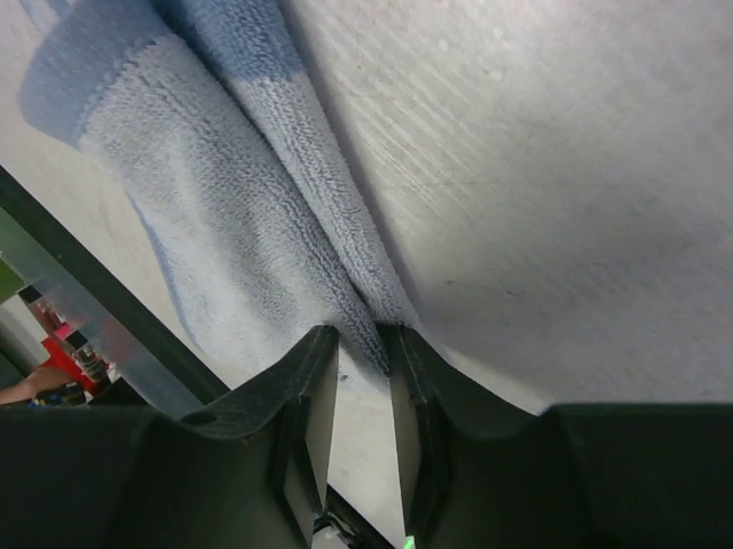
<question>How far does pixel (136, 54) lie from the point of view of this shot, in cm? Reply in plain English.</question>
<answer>Roughly 10.9cm from the viewpoint.</answer>
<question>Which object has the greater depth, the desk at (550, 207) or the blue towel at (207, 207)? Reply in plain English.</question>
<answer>That's the blue towel.</answer>
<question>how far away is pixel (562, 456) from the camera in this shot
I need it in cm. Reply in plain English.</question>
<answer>3.1cm or so.</answer>
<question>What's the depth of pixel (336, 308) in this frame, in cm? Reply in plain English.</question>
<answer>Close to 13.7cm.</answer>
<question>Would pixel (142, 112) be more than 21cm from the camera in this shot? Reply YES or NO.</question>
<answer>NO.</answer>
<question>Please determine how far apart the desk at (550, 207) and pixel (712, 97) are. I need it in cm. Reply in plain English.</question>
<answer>My estimate is 3.3cm.</answer>
